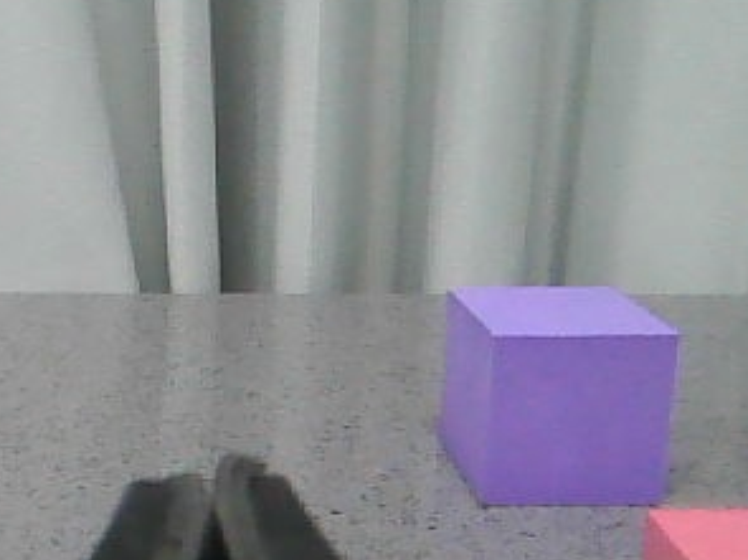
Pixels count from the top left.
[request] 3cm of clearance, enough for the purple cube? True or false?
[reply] false
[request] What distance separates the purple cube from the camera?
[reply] The camera is 40.4cm from the purple cube.
